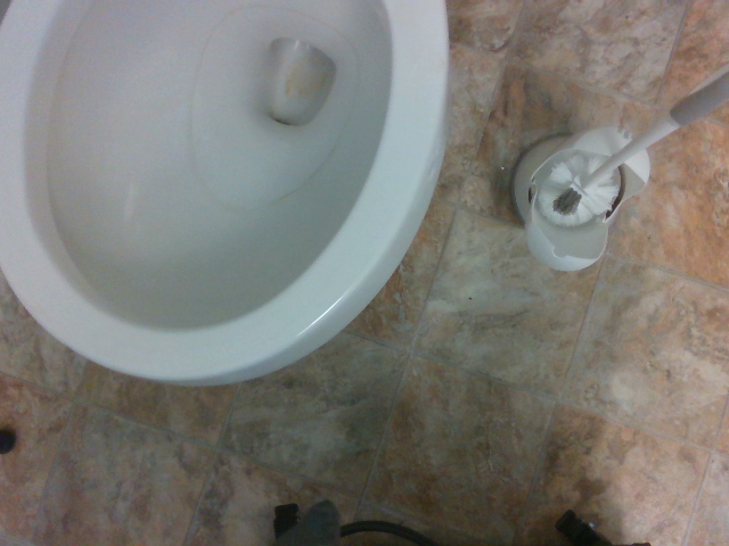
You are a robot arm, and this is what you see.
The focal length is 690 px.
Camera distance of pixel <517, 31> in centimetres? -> 88.7 cm
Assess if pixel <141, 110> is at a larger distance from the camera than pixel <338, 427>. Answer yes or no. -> No
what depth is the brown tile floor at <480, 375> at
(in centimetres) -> 86.9 cm
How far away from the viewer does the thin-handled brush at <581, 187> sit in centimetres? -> 74.0 cm
